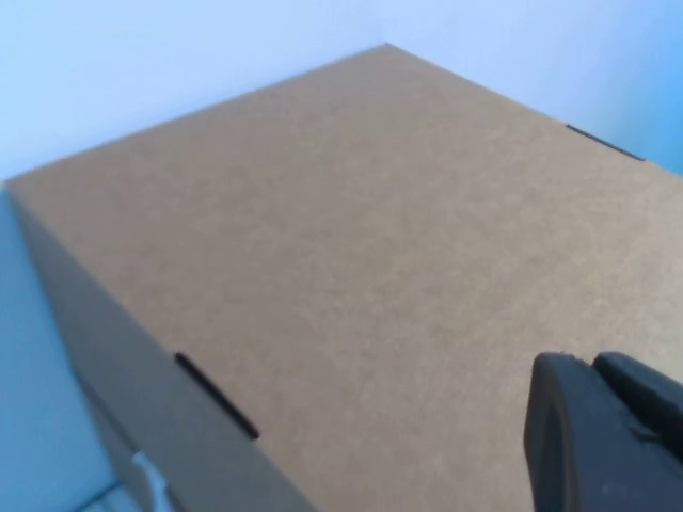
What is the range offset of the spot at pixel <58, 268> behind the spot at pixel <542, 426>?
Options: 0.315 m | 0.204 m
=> 0.204 m
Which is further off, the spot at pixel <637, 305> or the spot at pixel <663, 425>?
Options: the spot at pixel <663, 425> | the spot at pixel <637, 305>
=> the spot at pixel <637, 305>
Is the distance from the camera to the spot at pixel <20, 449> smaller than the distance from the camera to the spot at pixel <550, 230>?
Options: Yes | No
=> No
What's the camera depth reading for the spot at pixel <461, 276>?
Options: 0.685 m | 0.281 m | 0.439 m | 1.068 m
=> 0.281 m
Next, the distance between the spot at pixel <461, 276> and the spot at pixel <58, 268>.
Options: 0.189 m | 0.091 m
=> 0.189 m
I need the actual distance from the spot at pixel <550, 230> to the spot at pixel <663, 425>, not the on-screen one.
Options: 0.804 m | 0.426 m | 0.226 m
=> 0.226 m
